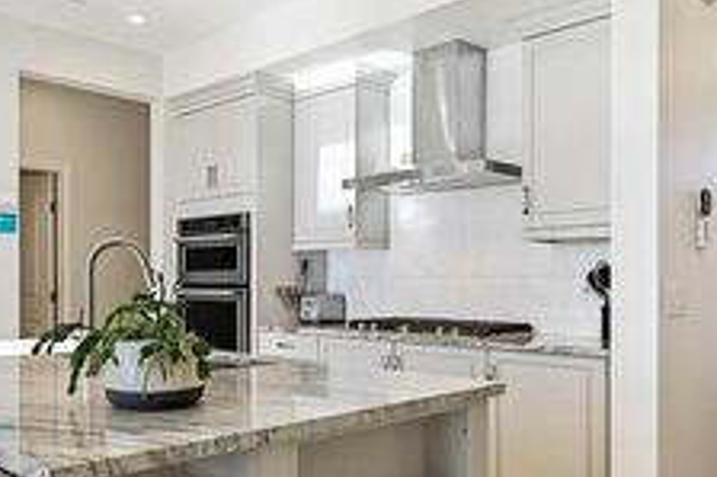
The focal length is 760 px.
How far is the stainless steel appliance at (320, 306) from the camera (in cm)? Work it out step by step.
Endpoints: (298, 307), (347, 307)
Physical size ≈ 31.6 cm
Size in pixels = 347 − 298 = 49 px
Depth = focal length × physical size ÷ size in pixels = 760 × 31.6 ÷ 49 = 490.1 cm
